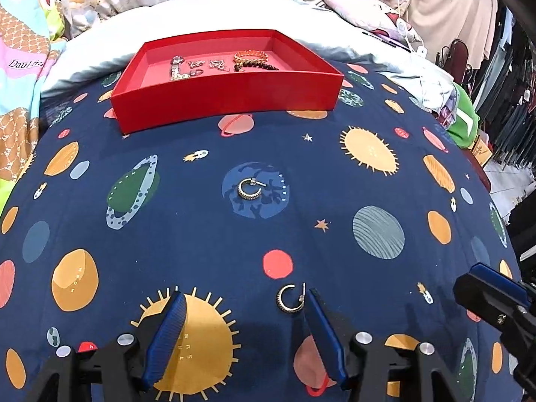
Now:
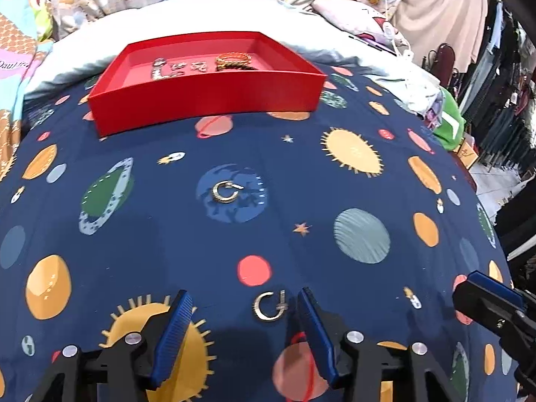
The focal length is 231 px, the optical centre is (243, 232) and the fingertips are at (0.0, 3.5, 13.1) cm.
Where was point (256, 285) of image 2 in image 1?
[280, 278]
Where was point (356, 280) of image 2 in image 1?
[372, 275]
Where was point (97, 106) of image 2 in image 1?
[118, 105]
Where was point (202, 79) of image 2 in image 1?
[222, 79]
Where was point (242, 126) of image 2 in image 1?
[263, 125]
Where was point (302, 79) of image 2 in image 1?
[321, 79]
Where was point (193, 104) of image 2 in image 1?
[214, 102]
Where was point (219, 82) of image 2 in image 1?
[239, 82]
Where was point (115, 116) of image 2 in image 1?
[137, 115]
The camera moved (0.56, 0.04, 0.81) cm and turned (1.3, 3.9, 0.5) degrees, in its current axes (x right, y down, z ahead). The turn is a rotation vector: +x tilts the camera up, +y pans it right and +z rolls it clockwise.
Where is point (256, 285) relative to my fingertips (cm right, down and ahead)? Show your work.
Match in image 1: (280, 278)
Lens distortion: small
Without the rotation = (280, 278) rotated by (-1.3, -3.9, -0.5) degrees = (265, 283)
Shift in x = 265 - 256 = 9 px, too small to triangulate
Estimated depth ≈ 13.2 cm
Right of the camera = (x - centre x) * depth / focal length = (256 - 243) * 13.2 / 231 = 0.7 cm
Down from the camera = (y - centre y) * depth / focal length = (285 - 232) * 13.2 / 231 = 3.0 cm
Offset = (right, down, depth) - fingertips = (0.7, 3.0, 13.2) - (0.0, 3.5, 13.1) = (0.7, -0.5, 0.1) cm
Is that point where the fingertips would close? yes
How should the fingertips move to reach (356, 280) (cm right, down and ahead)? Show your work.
Match in image 1: (372, 275)
Lens distortion: too large to triangulate
Estimated depth ≈ 13.8 cm
Right of the camera ≈ 7.5 cm
Down from the camera ≈ 3.2 cm
Offset = (right, down, depth) - fingertips = (7.5, 3.2, 13.8) - (0.0, 3.5, 13.1) = (7.5, -0.3, 0.7) cm
Is that point where the fingertips would close? no
